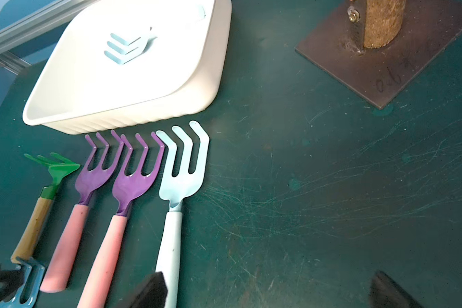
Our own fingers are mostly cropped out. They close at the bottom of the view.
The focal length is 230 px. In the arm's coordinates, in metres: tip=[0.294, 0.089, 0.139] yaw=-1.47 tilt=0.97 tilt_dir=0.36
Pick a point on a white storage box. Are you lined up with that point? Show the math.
White storage box: at (147, 109)
Going straight down, the gripper lands at: (313, 289)
Error right in the image ~ -0.197 m
Error up in the image ~ 0.198 m
Image right, in the arm's axes = (cos(yaw), sin(yaw)) = (cos(-1.47), sin(-1.47)) = (0.101, -0.995)
Image up, in the arm's axes = (-sin(yaw), cos(yaw)) = (0.995, 0.101)
Move = error right * image right + error up * image up = -0.197 * (0.101, -0.995) + 0.198 * (0.995, 0.101) = (0.177, 0.216) m
Target = tip + move = (0.294, 0.089) + (0.177, 0.216) = (0.471, 0.305) m
Distance to move = sqrt(0.177**2 + 0.216**2) = 0.279 m
Lined up (within 0.02 m)? 0.279 >= 0.02, so no
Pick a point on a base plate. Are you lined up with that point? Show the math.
Base plate: at (392, 57)
Going straight down, the gripper lands at: (313, 289)
Error right in the image ~ 0.110 m
Error up in the image ~ 0.221 m
Image right, in the arm's axes = (cos(yaw), sin(yaw)) = (cos(-1.47), sin(-1.47)) = (0.101, -0.995)
Image up, in the arm's axes = (-sin(yaw), cos(yaw)) = (0.995, 0.101)
Move = error right * image right + error up * image up = 0.110 * (0.101, -0.995) + 0.221 * (0.995, 0.101) = (0.231, -0.087) m
Target = tip + move = (0.294, 0.089) + (0.231, -0.087) = (0.525, 0.002) m
Distance to move = sqrt(0.231**2 + (-0.087)**2) = 0.247 m
Lined up (within 0.02 m)? 0.247 >= 0.02, so no
